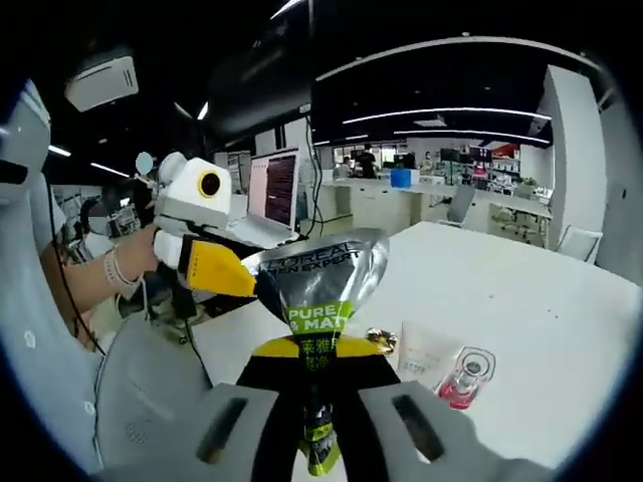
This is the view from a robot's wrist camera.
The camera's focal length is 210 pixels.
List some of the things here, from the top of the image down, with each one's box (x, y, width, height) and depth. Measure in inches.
- white ceiling air conditioner: [414, 114, 33, 14]; 163.3 in
- laptop: [228, 149, 72, 100]; 25.7 in
- blue box: [391, 168, 20, 20]; 100.3 in
- office chair: [437, 185, 38, 43]; 65.9 in
- gold wrapped candy: [366, 327, 33, 28]; 13.8 in
- pink glass perfume bottle: [438, 362, 44, 48]; 4.6 in

